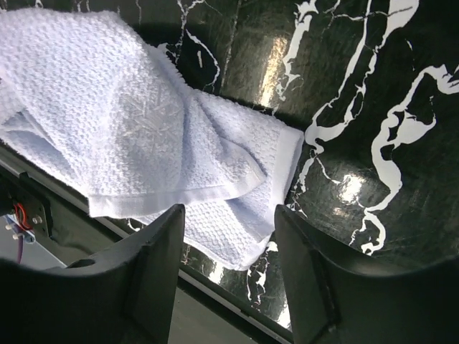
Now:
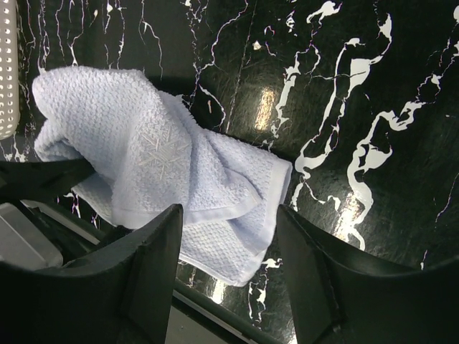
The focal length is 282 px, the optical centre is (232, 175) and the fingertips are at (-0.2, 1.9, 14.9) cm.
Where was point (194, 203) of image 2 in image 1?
[186, 180]
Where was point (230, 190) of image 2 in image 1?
[227, 166]
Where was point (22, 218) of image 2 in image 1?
out of view
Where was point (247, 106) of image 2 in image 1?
[246, 58]
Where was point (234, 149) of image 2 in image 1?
[231, 115]
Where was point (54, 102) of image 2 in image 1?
[3, 56]
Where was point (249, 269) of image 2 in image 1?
[251, 253]
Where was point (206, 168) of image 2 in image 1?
[198, 139]
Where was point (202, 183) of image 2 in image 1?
[194, 157]
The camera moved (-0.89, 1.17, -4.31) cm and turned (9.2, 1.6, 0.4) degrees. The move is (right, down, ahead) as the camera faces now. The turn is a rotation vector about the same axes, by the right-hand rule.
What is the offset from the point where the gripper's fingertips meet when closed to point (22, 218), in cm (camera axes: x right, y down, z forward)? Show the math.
Same point in image 1: out of view, so can't triangulate
Depth by eye ~ 18.8 cm
Right of the camera ~ -14.2 cm
Down from the camera ~ 2.9 cm
Offset = (right, down, depth) - fingertips = (-14.2, 2.9, 18.8) - (-0.2, 1.9, 14.9) = (-14.0, 1.0, 3.9) cm
Between the fingers? no
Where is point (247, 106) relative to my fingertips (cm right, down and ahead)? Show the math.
Same point in image 1: (246, 58)
Lens distortion: small
Corrected for the turn = (246, 58) rotated by (-9.2, -1.6, -0.4) degrees = (237, 108)
Parallax in x = 237 - 247 = -10 px
Pixels from centre = 237 - 232 = 5 px
Depth = (focal length * move right - pixels from centre * move ahead) / parallax = (282 * (-0.89) - 5 * (-4.31)) / (-10) = (-250.98 - (-21.55)) / (-10) = -229.43 / (-10) = 22.9 cm
Right of the camera = (x - centre x) * depth / focal length = (247 - 232) * 22.9 / 282 = 1.2 cm
Down from the camera = (y - centre y) * depth / focal length = (106 - 175) * 22.9 / 282 = -5.6 cm
Offset = (right, down, depth) - fingertips = (1.2, -5.6, 22.9) - (-0.2, 1.9, 14.9) = (1.4, -7.5, 8.0) cm
Between the fingers? no
